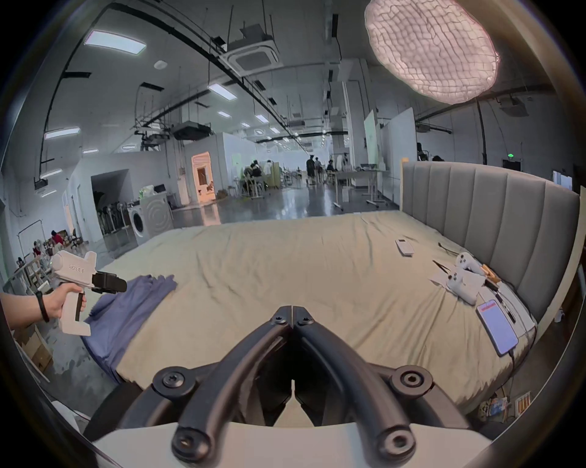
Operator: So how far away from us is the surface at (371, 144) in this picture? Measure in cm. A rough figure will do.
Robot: 354
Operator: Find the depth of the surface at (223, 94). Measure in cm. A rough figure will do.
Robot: 359
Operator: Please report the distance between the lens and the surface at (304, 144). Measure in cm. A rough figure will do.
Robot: 724
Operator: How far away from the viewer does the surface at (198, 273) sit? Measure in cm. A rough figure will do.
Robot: 59
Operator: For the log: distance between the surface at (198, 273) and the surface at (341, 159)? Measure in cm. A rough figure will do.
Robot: 759
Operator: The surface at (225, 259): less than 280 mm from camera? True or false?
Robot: false
